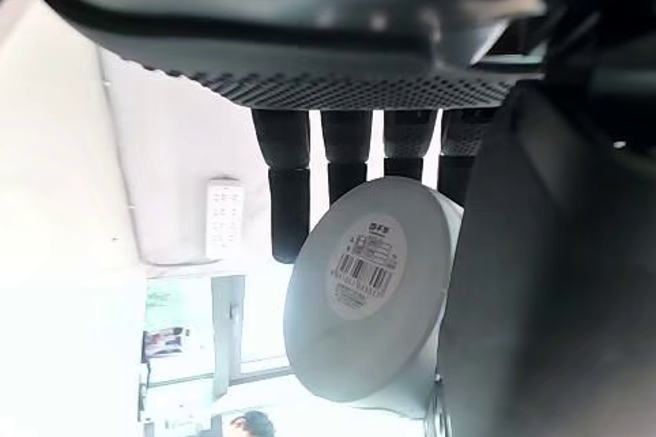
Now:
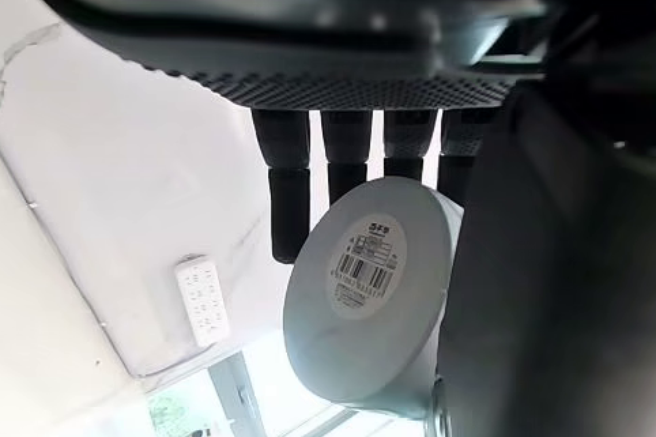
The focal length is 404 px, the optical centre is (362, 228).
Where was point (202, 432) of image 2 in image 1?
[182, 330]
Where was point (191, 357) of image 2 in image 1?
[197, 263]
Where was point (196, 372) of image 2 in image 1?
[198, 277]
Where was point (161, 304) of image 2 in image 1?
[186, 208]
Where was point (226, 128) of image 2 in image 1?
hidden
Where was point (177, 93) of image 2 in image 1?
hidden
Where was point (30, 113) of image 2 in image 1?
hidden
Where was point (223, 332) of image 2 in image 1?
[232, 253]
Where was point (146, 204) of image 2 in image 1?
[202, 117]
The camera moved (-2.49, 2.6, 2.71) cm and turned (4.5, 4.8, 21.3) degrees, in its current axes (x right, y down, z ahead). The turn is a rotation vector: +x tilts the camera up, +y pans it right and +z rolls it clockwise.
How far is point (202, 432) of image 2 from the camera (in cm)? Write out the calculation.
In image 1: (182, 330)
Lens distortion: small
With the camera's turn undone = (182, 330) rotated by (-4.5, -4.8, -21.3) degrees = (194, 438)
Shift in x = 194 - 202 = -8 px, too small to triangulate
Depth by eye ≈ 90.4 cm
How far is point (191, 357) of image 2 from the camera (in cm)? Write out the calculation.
In image 1: (197, 263)
Lens distortion: small
With the camera's turn undone = (197, 263) rotated by (-4.5, -4.8, -21.3) degrees = (185, 364)
Shift in y = 364 - 357 = 7 px, too small to triangulate
Depth by eye ≈ 93.6 cm
